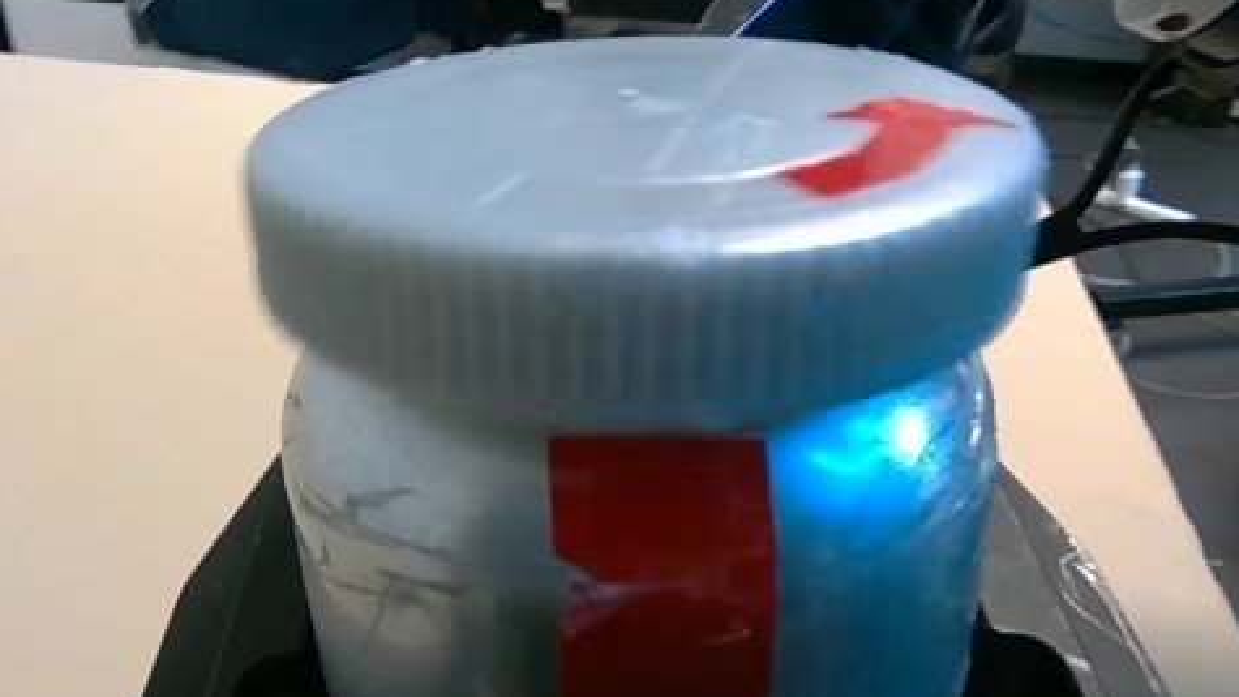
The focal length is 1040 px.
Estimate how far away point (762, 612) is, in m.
0.075
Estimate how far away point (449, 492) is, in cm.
7.7
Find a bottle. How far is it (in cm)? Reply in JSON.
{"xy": [663, 596], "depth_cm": 7.4}
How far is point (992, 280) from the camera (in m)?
0.073
